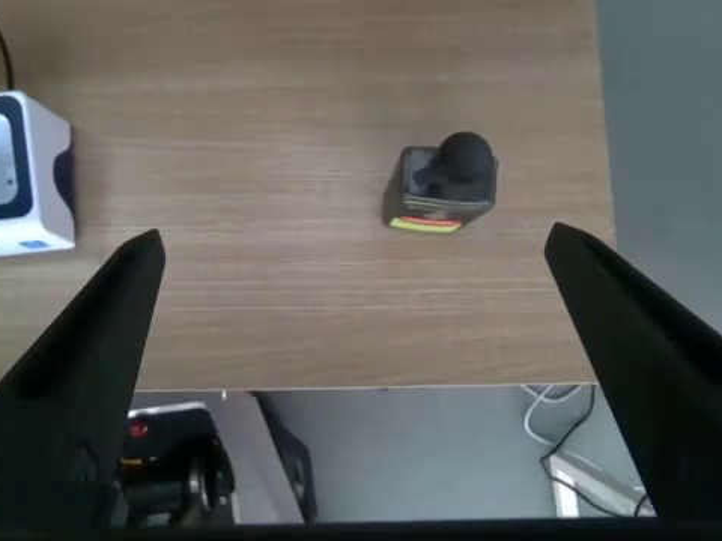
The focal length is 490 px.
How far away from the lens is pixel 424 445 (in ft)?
3.72

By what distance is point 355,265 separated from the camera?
408 mm

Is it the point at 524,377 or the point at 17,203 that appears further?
the point at 524,377

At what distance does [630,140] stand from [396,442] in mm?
938

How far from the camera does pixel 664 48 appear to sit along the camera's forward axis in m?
1.31

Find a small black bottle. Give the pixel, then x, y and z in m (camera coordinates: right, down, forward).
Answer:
[447, 190], at (0.054, -0.051, 0.315)

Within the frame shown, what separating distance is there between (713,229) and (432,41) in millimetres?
1148

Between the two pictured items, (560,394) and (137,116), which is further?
(560,394)

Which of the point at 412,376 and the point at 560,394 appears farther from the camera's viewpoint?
the point at 560,394

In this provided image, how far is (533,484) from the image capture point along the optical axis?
1.15 metres

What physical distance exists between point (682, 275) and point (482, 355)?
106.8cm

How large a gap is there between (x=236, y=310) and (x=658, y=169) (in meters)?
1.24

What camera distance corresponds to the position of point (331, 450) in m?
1.11

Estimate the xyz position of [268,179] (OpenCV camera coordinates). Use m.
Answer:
(-0.078, -0.077, 0.409)

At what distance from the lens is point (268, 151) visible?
0.41 m

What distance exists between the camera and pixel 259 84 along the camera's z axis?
16.49 inches

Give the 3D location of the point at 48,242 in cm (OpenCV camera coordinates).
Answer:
(-24.7, -2.2, 36.6)

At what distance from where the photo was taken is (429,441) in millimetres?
1135
